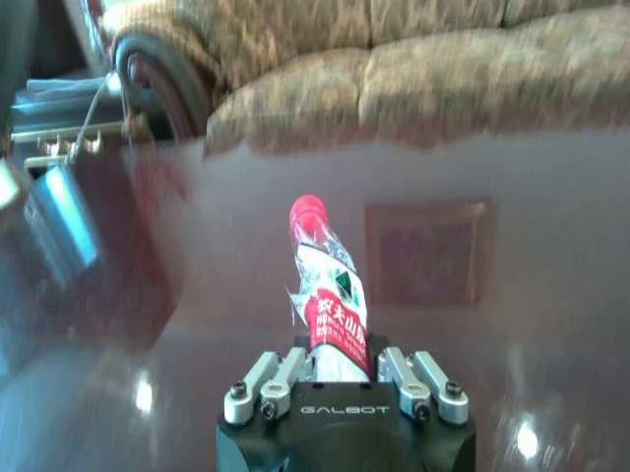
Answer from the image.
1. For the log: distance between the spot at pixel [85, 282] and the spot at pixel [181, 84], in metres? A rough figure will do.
0.86 m
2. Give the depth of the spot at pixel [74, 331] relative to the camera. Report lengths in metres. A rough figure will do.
0.36 m
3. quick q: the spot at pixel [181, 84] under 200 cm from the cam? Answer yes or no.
yes
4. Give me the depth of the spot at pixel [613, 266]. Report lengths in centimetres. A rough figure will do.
30 cm
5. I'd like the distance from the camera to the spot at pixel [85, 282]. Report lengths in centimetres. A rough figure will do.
42 cm
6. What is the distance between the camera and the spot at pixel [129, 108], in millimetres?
1240 mm
